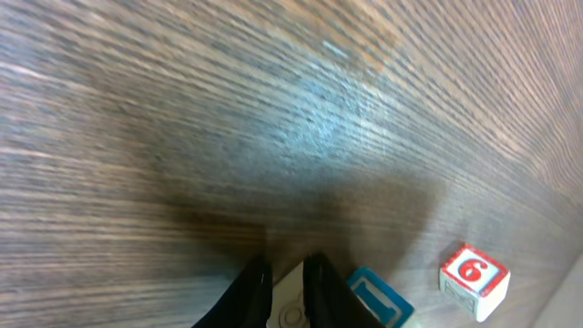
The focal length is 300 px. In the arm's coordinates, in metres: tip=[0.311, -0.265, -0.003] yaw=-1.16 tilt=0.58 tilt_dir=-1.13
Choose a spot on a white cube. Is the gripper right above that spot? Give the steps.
White cube: pixel (475, 277)
Going straight down, the gripper lands at: (274, 252)
Offset right in the picture: about 0.133 m
Offset up in the picture: about -0.070 m
Picture right, in the arm's axes = (cos(yaw), sin(yaw)) = (cos(-1.16), sin(-1.16)) = (0.399, -0.917)
Picture up, in the arm's axes = (-sin(yaw), cos(yaw)) = (0.917, 0.399)
Move = offset right * picture right + offset up * picture up = 0.133 * (0.399, -0.917) + (-0.070) * (0.917, 0.399) = (-0.011, -0.150) m
Goal = tip + move = (0.311, -0.265) + (-0.011, -0.150) = (0.300, -0.415) m
Length of the move = sqrt((-0.011)^2 + (-0.150)^2) = 0.150 m
Lined up (within 0.02 m)? 0.150 >= 0.02, so no
